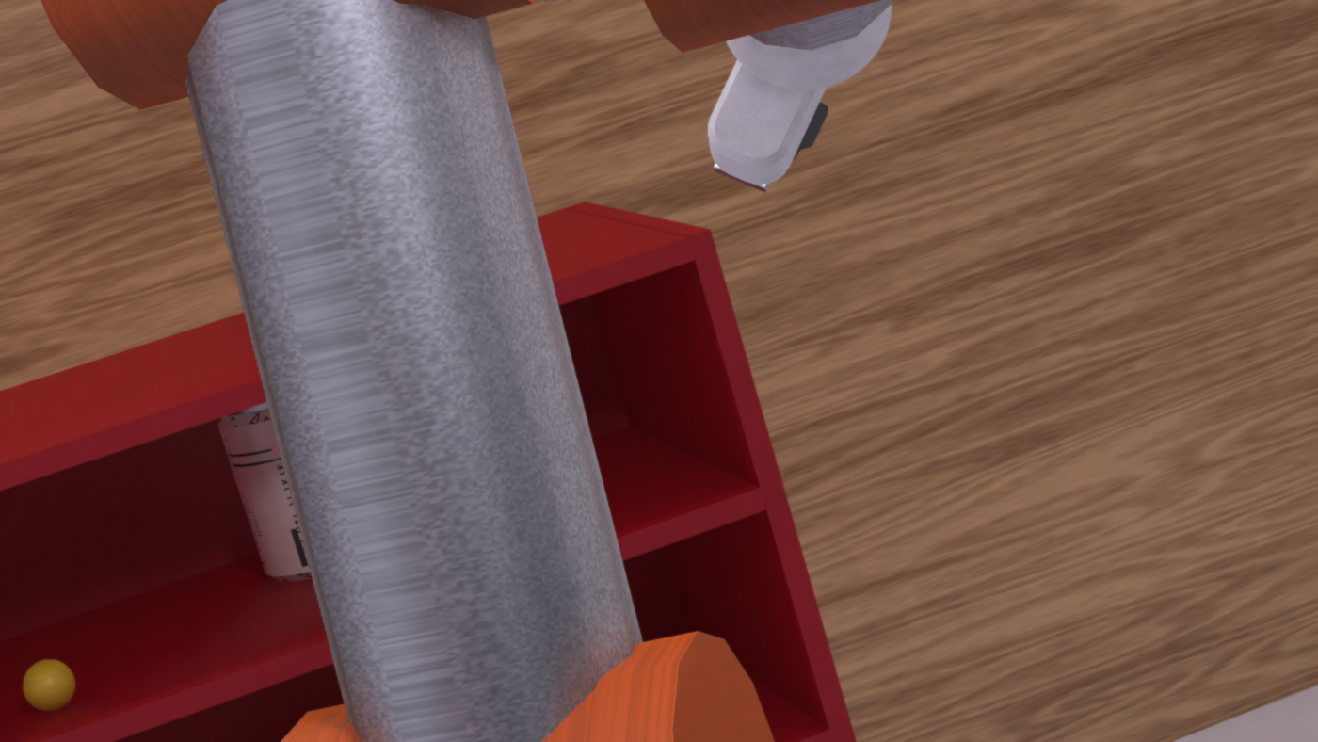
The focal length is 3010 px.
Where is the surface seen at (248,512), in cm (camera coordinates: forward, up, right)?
(192.5, -9.1, -26.3)

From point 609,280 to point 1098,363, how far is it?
1.305 meters

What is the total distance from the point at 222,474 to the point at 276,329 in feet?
4.481

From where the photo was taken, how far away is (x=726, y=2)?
0.924m

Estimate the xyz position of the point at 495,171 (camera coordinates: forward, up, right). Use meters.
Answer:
(0.677, 0.045, -0.037)

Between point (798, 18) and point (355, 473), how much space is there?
1.058 feet

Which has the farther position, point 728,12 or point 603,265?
point 603,265

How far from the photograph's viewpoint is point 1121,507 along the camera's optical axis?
3.016 meters

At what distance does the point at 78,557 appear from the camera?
2002 millimetres

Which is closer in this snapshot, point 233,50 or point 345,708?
point 233,50

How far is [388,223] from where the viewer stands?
66.1 cm

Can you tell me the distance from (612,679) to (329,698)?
1.409 m

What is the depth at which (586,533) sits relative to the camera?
0.681 m

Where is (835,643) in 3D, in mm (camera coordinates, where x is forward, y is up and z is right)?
(2948, -267, 173)

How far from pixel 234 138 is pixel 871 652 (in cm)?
233.2

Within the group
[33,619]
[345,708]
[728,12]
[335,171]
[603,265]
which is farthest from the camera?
[33,619]

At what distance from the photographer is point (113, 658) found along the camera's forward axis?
1.856 meters

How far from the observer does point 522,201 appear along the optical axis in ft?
2.255

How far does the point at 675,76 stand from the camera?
9.319ft

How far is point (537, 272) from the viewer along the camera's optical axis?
684 millimetres

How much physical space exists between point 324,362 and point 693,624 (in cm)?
145.6

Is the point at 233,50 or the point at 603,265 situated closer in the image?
the point at 233,50

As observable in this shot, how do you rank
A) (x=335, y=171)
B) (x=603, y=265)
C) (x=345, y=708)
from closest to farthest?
(x=335, y=171), (x=345, y=708), (x=603, y=265)
